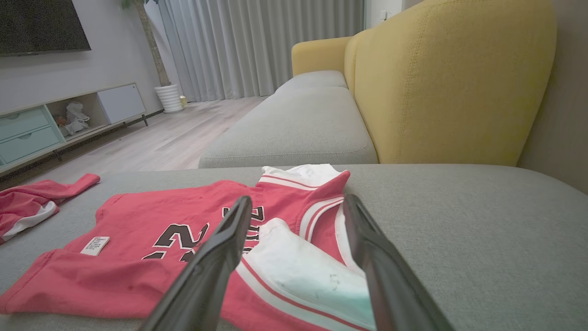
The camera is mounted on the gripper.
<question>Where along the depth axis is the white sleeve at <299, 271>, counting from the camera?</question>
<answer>8 inches</answer>
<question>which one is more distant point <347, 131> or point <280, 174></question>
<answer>Point <347, 131></answer>
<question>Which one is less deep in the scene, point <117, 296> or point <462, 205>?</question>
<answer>Point <117, 296></answer>
